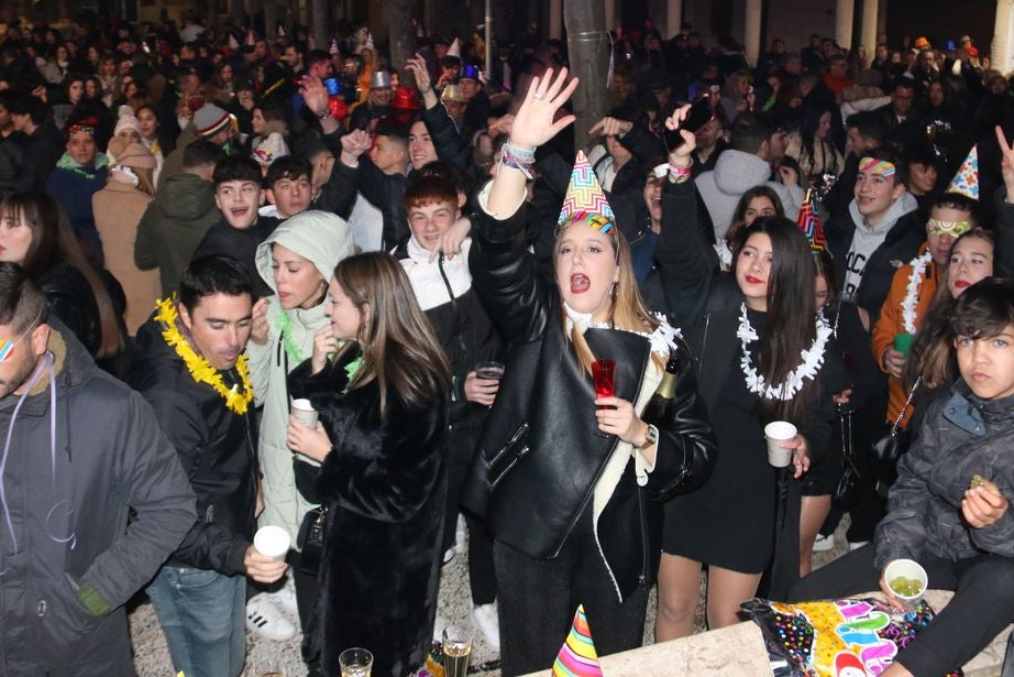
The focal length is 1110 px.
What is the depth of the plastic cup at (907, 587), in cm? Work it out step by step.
Endpoints: (906, 558), (906, 609)
Physical span ≈ 13.6 cm
Apparent span = 609 − 558 = 51 px
Depth = focal length × physical span / apparent span = 1110 × 13.6 / 51 = 296.0 cm
